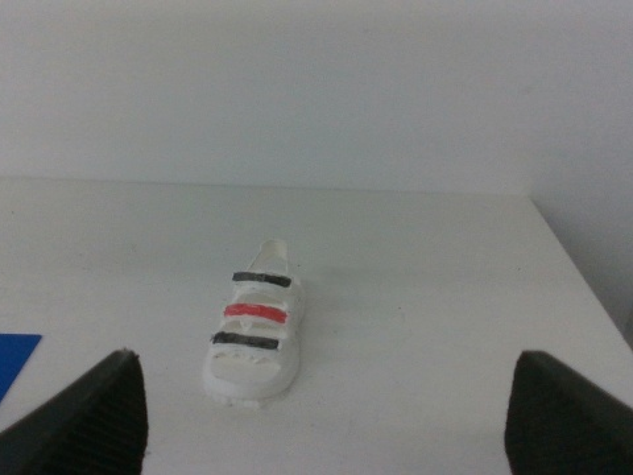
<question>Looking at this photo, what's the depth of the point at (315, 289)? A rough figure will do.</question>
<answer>18 inches</answer>
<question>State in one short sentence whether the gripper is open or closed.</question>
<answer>The gripper is open, with its two dark fingers wide apart.</answer>
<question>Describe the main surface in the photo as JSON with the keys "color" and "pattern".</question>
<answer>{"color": "white", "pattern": "plain"}</answer>
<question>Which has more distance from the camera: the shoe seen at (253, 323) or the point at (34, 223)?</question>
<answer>the point at (34, 223)</answer>
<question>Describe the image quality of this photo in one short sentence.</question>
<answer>The photo is somewhat dim and grainy, with soft focus.</answer>
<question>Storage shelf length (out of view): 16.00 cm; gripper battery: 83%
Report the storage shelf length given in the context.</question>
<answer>16.00 cm</answer>
